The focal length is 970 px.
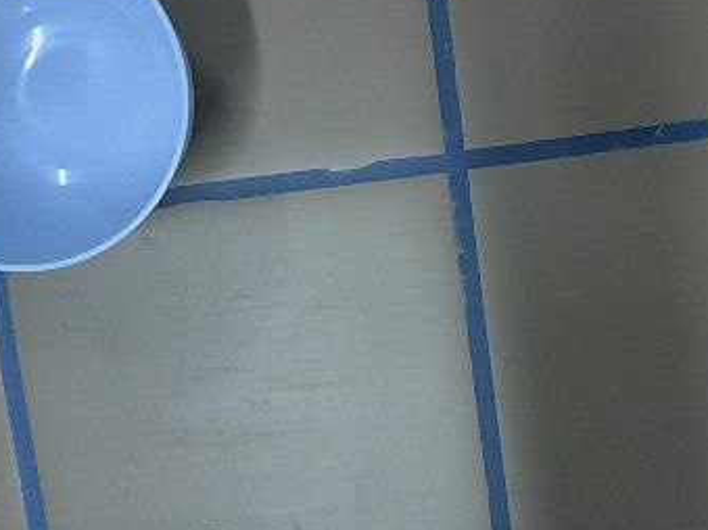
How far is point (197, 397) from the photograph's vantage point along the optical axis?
50.9 centimetres

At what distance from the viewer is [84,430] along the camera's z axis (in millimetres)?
518

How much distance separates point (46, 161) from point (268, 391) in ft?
0.52

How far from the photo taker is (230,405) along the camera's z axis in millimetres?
508

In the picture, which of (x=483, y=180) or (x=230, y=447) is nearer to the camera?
(x=483, y=180)

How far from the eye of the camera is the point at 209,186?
0.49m

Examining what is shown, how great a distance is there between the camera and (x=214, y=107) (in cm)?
48.3

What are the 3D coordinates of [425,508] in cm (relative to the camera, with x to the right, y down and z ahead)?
(3.7, 12.5, 50.7)

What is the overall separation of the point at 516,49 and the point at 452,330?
0.474ft

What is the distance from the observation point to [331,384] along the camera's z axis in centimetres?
50.1

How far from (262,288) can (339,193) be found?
0.06 m

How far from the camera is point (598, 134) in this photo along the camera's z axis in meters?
0.47

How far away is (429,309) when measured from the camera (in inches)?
19.28

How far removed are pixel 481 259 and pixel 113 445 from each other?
0.694 ft

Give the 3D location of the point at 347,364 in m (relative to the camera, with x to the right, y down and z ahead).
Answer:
(-0.003, 0.050, 0.498)

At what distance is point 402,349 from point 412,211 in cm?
7.1

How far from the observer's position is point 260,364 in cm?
50.3

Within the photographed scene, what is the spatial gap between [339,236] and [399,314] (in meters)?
0.05

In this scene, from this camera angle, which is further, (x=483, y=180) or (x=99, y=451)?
(x=99, y=451)

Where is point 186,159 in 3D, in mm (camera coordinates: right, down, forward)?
(-83, -53, 489)
